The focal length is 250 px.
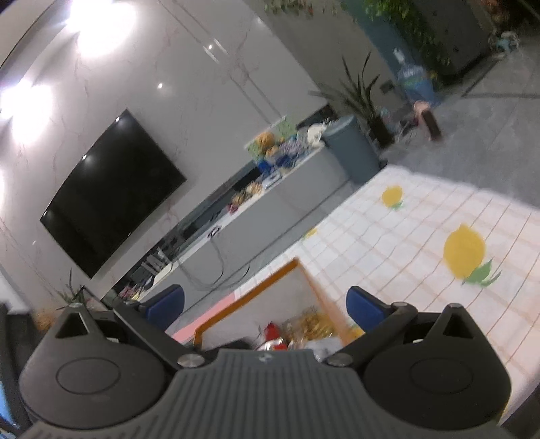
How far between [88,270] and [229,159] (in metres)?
1.424

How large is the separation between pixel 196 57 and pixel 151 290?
1685mm

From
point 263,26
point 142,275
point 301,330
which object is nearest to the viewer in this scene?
point 301,330

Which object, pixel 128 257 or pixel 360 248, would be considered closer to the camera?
pixel 360 248

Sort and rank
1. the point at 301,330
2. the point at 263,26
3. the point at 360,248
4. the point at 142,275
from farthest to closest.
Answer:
the point at 142,275 > the point at 263,26 > the point at 360,248 > the point at 301,330

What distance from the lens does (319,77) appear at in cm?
164.3

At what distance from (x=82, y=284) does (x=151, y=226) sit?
2.958 feet

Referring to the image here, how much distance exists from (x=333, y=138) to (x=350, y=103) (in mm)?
500

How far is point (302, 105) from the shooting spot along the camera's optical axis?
1.692 meters

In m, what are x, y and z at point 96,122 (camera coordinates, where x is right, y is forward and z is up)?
(-1.237, 1.417, 0.775)

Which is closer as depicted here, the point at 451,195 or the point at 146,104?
the point at 451,195

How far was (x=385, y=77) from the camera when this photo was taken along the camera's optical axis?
5.588 ft

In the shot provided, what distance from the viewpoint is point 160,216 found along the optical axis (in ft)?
5.690

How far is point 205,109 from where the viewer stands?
157.7cm

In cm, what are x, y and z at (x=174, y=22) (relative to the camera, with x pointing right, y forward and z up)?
(-67.2, 131.1, 151.4)

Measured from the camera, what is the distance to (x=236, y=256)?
65.48 inches

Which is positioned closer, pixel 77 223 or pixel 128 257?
pixel 77 223

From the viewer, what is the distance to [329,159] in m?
1.577

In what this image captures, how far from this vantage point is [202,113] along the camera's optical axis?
1.580 meters

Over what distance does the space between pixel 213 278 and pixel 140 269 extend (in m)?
0.648

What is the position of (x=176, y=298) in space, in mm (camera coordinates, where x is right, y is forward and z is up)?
(-45, 119, -35)

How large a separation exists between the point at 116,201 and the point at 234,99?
1.083 m

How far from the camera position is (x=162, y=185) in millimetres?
1592
